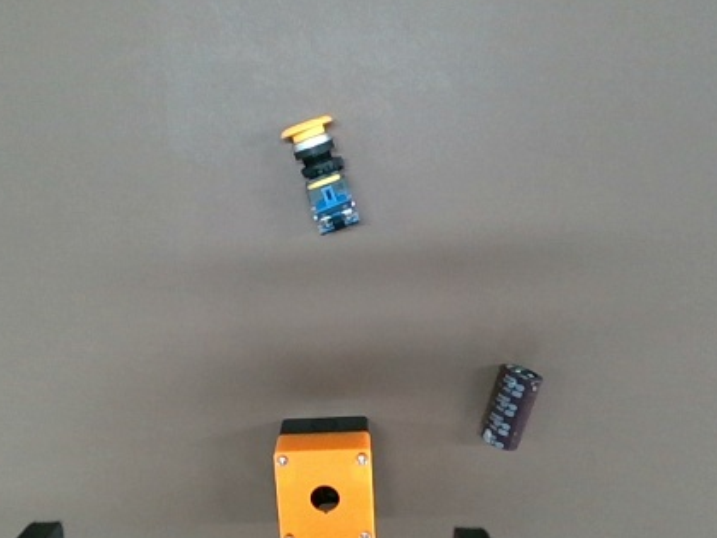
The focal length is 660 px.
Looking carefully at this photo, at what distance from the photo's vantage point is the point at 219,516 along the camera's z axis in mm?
549

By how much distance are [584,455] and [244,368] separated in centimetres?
28.4

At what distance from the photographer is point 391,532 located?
554 millimetres

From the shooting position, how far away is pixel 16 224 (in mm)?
501

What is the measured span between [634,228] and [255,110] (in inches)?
11.59

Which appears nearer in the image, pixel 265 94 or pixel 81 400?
pixel 265 94

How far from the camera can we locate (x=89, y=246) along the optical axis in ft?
1.657

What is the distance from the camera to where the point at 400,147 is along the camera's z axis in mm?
495

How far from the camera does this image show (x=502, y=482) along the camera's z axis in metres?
0.546

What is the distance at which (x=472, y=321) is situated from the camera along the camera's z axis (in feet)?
1.708

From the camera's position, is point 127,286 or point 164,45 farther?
point 127,286

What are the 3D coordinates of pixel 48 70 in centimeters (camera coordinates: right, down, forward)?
(-23.0, -14.7, 48.0)

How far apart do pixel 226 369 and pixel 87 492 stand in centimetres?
16.9

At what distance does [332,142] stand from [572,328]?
234 mm

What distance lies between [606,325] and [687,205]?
0.104 meters

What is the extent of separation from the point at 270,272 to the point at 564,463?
0.935 feet

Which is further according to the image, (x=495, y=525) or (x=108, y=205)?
(x=495, y=525)

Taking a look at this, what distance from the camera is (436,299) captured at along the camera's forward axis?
0.517 meters

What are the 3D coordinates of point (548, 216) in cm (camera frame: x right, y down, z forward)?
(14.1, -3.9, 50.6)

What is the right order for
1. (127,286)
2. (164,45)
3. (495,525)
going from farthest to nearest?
(495,525) > (127,286) > (164,45)

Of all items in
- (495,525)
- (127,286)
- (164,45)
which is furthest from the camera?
(495,525)

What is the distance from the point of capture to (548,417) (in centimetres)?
53.6

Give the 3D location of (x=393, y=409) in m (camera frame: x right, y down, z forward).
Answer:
(0.028, 0.113, 0.533)
